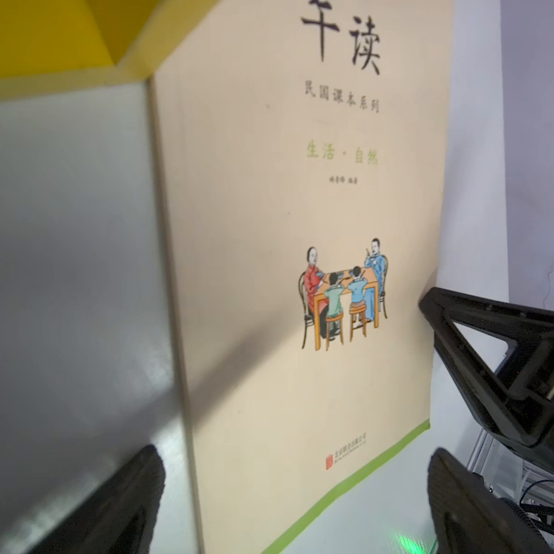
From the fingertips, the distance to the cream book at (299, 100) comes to 4.5 in.
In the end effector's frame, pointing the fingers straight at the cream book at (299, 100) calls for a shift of 0.1 in to the right and 3.6 in up.
